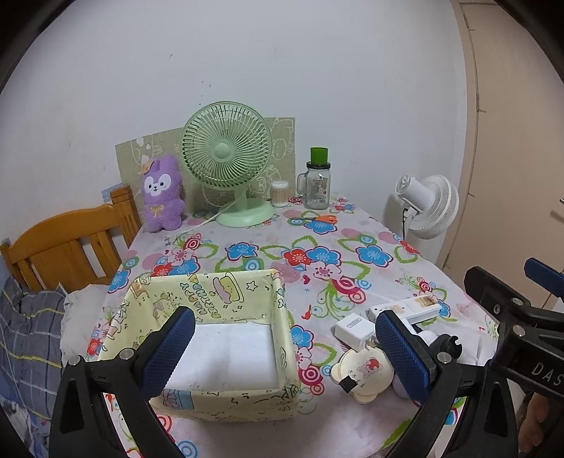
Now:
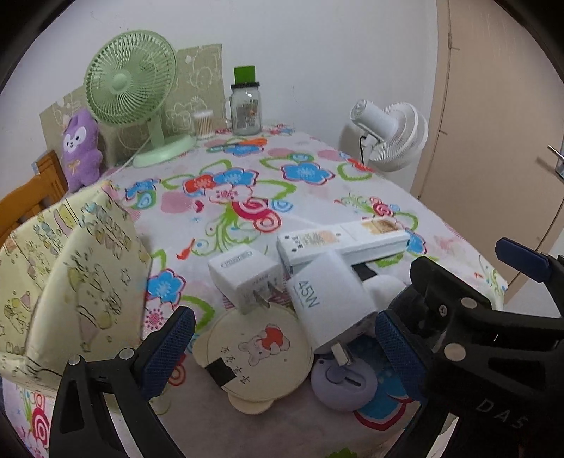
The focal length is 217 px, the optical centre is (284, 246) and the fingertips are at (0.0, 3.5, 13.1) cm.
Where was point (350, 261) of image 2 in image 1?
[410, 323]
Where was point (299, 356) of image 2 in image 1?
[387, 372]
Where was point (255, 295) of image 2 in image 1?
[366, 342]
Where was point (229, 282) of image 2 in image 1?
[355, 336]
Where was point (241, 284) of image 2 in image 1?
[363, 336]
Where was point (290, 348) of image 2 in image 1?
[383, 368]
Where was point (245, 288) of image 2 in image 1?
[363, 339]
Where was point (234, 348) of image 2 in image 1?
[354, 370]
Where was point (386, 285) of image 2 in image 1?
[427, 336]
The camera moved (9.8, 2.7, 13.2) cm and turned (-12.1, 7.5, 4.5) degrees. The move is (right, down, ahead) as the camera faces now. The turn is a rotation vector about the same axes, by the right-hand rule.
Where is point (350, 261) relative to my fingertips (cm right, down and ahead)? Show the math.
Same point in image 1: (410, 323)
Lens distortion: too large to triangulate
Depth ≈ 18.3 cm
Right of the camera ≈ 5.8 cm
Down from the camera ≈ 1.4 cm
Offset = (right, down, depth) - fingertips = (5.8, 1.4, 18.3) - (0.0, 3.5, 13.1) = (5.8, -2.1, 5.2) cm
Between the fingers? no
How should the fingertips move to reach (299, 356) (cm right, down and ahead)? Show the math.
Same point in image 1: (387, 372)
Lens distortion: too large to triangulate
Depth ≈ 12.8 cm
Right of the camera ≈ 1.0 cm
Down from the camera ≈ 7.1 cm
Offset = (right, down, depth) - fingertips = (1.0, 7.1, 12.8) - (0.0, 3.5, 13.1) = (1.0, 3.6, -0.3) cm
Between the fingers? no
